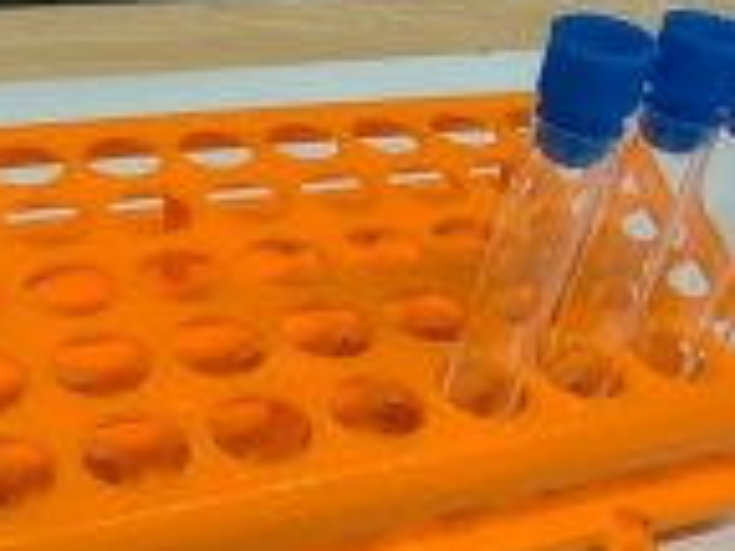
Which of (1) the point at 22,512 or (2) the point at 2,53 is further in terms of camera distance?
(2) the point at 2,53

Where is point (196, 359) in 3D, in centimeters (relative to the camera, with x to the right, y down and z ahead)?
(-3.3, 1.6, 21.0)

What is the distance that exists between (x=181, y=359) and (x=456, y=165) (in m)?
0.098

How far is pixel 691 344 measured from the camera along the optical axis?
22.7cm

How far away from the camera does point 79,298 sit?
0.213 m

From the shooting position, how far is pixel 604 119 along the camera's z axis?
0.173 meters

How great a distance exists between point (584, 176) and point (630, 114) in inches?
0.48

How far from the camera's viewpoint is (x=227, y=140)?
0.887ft

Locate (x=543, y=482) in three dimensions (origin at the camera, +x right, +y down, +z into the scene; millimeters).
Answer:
(33, 39, 209)

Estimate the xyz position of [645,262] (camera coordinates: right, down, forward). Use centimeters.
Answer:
(5.0, -0.2, 20.5)

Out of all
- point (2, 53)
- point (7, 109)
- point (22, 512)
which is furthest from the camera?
point (2, 53)

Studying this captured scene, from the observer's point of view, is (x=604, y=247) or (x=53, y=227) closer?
(x=604, y=247)

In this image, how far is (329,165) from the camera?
10.46 inches

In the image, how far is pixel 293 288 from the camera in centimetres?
22.6

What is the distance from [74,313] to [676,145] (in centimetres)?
11.2

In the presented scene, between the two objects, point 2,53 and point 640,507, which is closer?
point 640,507

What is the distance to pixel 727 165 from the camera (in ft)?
0.673

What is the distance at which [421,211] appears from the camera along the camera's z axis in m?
0.257

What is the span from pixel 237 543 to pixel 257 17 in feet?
1.119

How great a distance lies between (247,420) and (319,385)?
15mm

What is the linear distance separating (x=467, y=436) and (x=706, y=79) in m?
0.072

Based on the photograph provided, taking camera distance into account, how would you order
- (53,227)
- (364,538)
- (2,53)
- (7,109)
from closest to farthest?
1. (364,538)
2. (53,227)
3. (7,109)
4. (2,53)

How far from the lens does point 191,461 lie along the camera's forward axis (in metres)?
0.181
